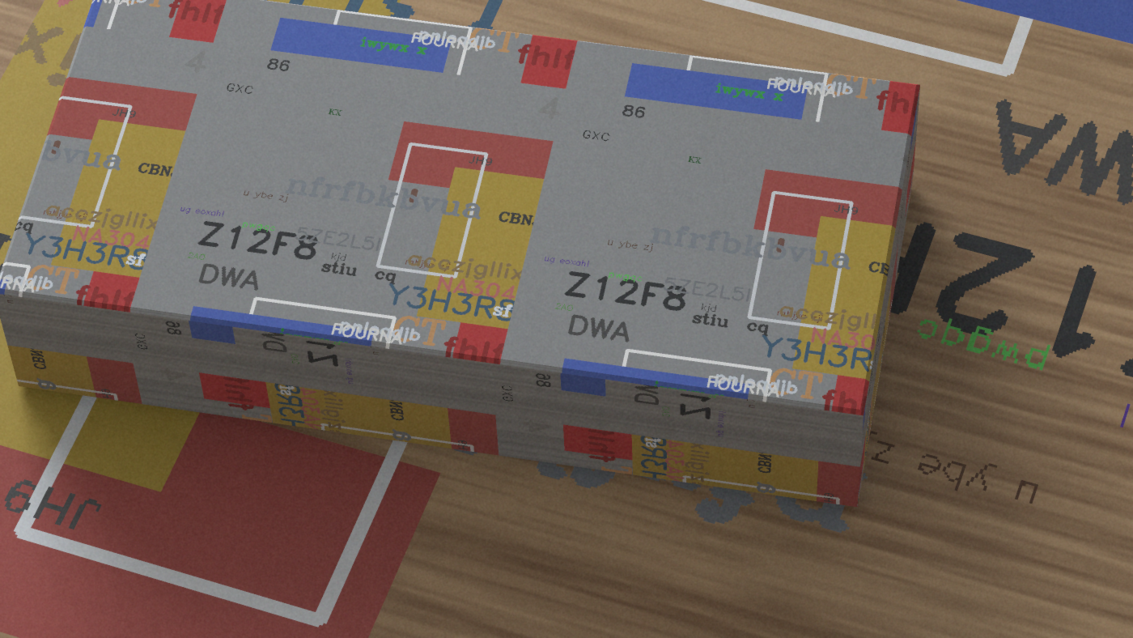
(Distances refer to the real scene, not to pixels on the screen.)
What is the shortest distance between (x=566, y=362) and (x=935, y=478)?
3.27 inches

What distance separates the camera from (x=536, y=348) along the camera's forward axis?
73.5 cm

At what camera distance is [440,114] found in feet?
2.524

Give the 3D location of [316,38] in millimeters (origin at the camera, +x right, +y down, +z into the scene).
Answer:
(-53, -60, 782)

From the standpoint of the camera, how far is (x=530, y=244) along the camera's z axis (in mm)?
749

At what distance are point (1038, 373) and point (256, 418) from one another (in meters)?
0.164

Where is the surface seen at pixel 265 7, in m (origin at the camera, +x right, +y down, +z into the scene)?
(-0.064, -0.067, 0.787)

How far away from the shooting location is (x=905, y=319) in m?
0.779

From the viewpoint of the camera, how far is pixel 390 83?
0.775m

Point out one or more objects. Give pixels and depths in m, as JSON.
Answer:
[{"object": "box", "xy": [468, 240], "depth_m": 0.750}]

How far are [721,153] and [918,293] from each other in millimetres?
56

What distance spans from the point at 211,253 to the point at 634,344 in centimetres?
8.9

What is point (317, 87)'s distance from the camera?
0.775 meters

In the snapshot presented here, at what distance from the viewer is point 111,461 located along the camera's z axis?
0.765 meters

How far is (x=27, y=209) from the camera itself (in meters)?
0.758
